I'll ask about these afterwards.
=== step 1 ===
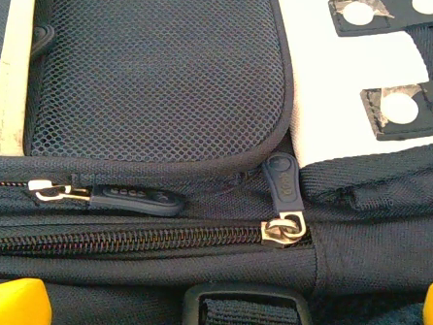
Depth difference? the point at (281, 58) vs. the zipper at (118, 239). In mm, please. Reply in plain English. The difference in camera distance, the point at (281, 58) minus the zipper at (118, 239), is 22mm.
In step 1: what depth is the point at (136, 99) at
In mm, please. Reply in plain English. The point at (136, 99) lies at roughly 144mm from the camera.
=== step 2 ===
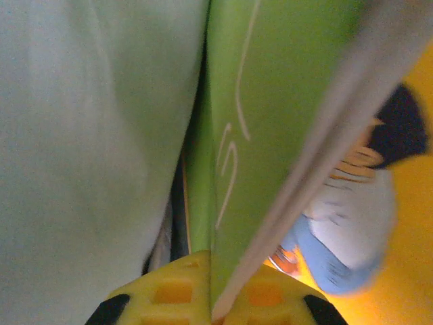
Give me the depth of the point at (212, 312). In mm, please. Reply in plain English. From where the picture was taken, the point at (212, 312) is about 61mm away.
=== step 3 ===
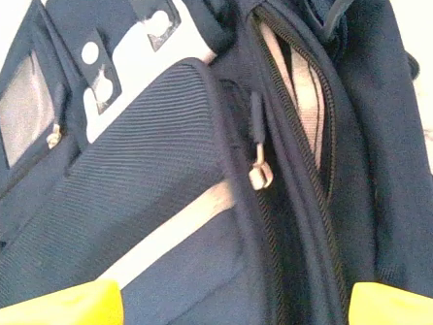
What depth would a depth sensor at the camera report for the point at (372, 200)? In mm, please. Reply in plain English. From where the picture was taken, the point at (372, 200) is about 157mm away.
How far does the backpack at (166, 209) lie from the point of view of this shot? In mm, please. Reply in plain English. In camera coordinates, the backpack at (166, 209) has a depth of 174mm.
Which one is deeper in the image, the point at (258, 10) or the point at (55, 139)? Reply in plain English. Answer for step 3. Of the point at (55, 139) and the point at (258, 10), the one farther from the camera is the point at (55, 139).
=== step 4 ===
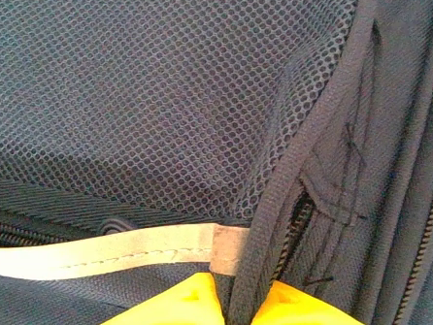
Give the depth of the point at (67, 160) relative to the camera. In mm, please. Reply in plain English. From the lens, the point at (67, 160) is about 115mm away.
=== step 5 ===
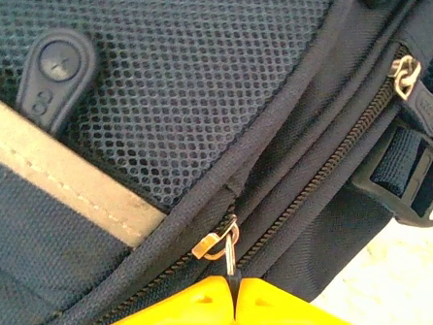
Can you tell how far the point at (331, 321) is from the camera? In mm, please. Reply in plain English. The distance between the lens and the point at (331, 321) is 70mm.
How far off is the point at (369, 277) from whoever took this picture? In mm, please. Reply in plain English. The depth at the point at (369, 277) is 173mm.
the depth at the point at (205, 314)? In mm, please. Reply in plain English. In camera coordinates, the point at (205, 314) has a depth of 74mm.
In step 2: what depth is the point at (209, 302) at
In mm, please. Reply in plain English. The distance between the lens and the point at (209, 302) is 61mm.
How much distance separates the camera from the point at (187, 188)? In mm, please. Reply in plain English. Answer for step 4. The estimated depth of the point at (187, 188) from the camera is 109mm.
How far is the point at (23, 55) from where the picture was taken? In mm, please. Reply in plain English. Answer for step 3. The camera sees the point at (23, 55) at a depth of 339mm.
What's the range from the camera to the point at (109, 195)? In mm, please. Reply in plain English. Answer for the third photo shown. The point at (109, 195) appears at a camera distance of 200mm.
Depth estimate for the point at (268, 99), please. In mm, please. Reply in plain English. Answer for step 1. The camera sees the point at (268, 99) at a depth of 144mm.
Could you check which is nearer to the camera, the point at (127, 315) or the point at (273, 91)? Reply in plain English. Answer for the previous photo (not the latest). Between the point at (273, 91) and the point at (127, 315), the nearer to the camera turns out to be the point at (127, 315).
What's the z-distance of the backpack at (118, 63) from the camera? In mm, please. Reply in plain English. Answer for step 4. The depth of the backpack at (118, 63) is 112mm.
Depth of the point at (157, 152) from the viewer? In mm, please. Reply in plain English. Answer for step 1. The point at (157, 152) appears at a camera distance of 133mm.
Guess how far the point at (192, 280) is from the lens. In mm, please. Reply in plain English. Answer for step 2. The distance between the lens and the point at (192, 280) is 71mm.
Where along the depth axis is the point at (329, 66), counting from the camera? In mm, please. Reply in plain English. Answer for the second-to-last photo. In camera coordinates, the point at (329, 66) has a depth of 81mm.
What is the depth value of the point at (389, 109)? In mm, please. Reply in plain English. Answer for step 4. Relative to the camera, the point at (389, 109) sits at a depth of 121mm.
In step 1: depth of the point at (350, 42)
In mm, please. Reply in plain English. The estimated depth of the point at (350, 42) from the camera is 172mm.
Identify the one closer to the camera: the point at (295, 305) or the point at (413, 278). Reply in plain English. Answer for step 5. Between the point at (295, 305) and the point at (413, 278), the lens is nearest to the point at (295, 305).
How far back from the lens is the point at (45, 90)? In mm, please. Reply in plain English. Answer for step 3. By my estimate, the point at (45, 90) is 315mm from the camera.
